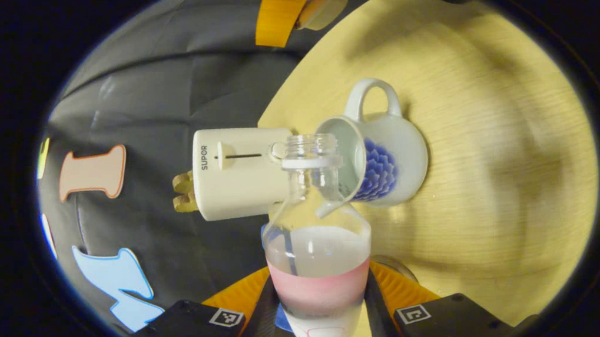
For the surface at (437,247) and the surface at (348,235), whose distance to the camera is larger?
It's the surface at (437,247).

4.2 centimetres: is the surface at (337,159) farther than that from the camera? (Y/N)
Y.

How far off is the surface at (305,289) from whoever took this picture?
Maybe 8 centimetres.

